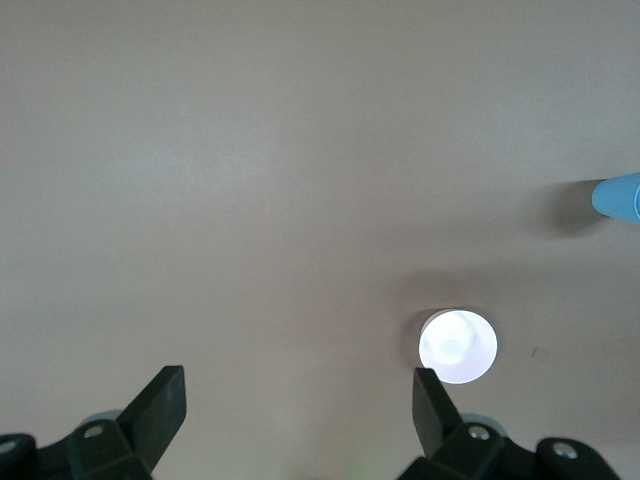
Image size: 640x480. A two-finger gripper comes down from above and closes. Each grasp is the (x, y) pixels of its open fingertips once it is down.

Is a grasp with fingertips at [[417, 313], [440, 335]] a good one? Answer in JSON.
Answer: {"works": true}

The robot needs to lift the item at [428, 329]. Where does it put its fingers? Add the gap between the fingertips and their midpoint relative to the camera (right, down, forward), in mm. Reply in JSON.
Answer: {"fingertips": [[419, 306], [445, 334]], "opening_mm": 64, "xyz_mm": [177, 122, 624]}

